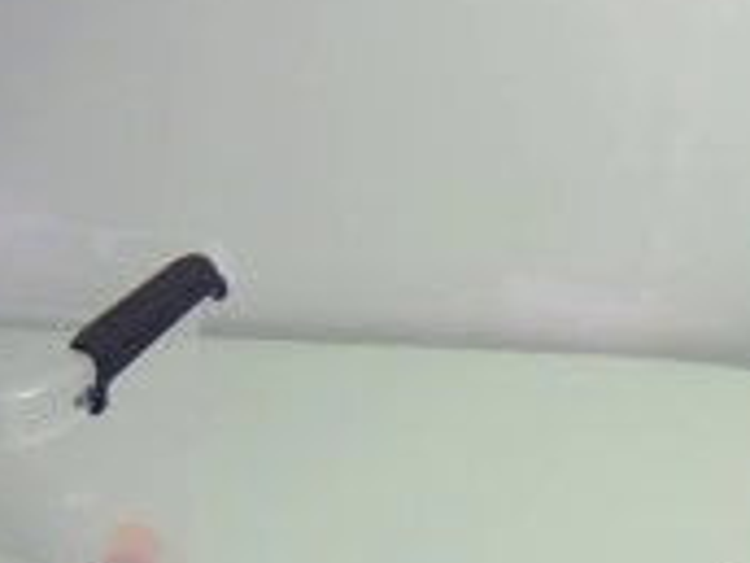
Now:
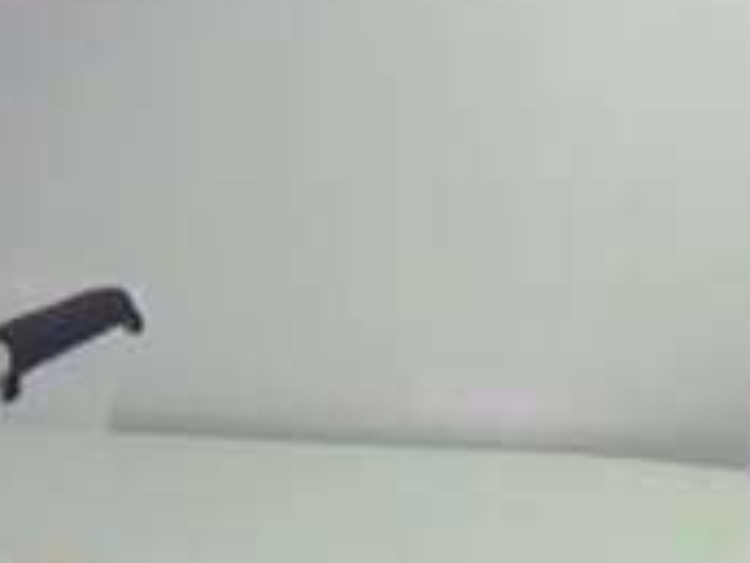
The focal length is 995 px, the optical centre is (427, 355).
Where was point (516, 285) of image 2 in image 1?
[605, 190]
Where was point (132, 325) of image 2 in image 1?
[218, 292]
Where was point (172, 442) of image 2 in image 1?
[257, 350]
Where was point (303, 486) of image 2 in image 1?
[389, 400]
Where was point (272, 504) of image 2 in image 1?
[359, 421]
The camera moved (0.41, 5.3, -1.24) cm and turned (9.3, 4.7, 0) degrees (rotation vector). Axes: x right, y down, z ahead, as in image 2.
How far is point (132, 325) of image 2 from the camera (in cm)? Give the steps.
Same point in image 1: (218, 292)
Lens distortion: too large to triangulate
Depth by eye ≈ 41.2 cm
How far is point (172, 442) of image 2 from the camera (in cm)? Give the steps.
Same point in image 1: (257, 350)
Lens distortion: small
Corrected for the turn = (257, 350) rotated by (-9.3, -4.7, 0) degrees = (169, 514)
Disparity in y = 514 − 442 = 72 px
Pixels from centre = 514 − 355 = 159 px
Depth = (focal length × move down − pixels from centre × move ahead) / disparity = (995 × 5.3 − 159 × (-1.24)) / 72 = (5273.5 − (-197.16)) / 72 = 5470.66 / 72 = 76.0 cm
